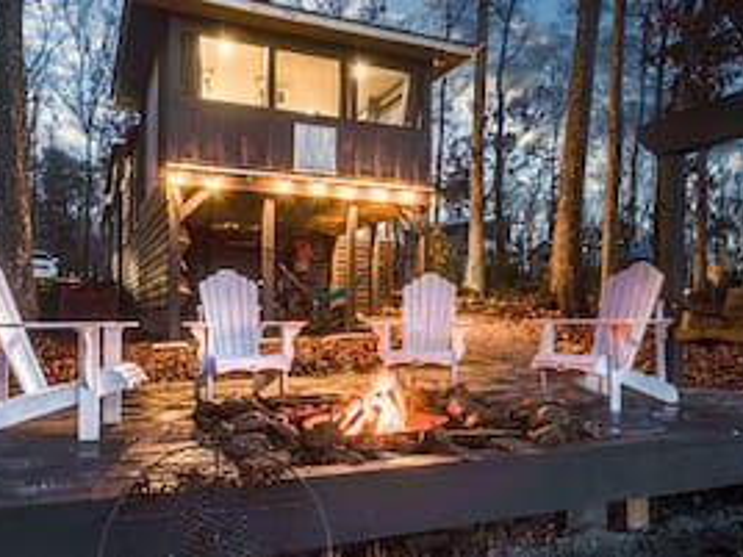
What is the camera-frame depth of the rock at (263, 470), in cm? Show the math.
Edge pixels: (238, 469), (289, 468)
Physical span across the line of sight ≈ 16.7 cm
Span in the image = √((289 - 238)² + (469 - 468)²) = 51 px
Focal length ≈ 690 px
Distance = focal length × physical span / span in the image = 690 × 16.7 / 51 = 225.9 cm
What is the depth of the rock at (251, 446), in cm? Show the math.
Edge pixels: (225, 447), (271, 445)
Physical span across the line of sight ≈ 17.7 cm
Span in the image = √((271 - 225)² + (447 - 445)²) = 46 px
Distance = focal length × physical span / span in the image = 690 × 17.7 / 46 = 265.5 cm
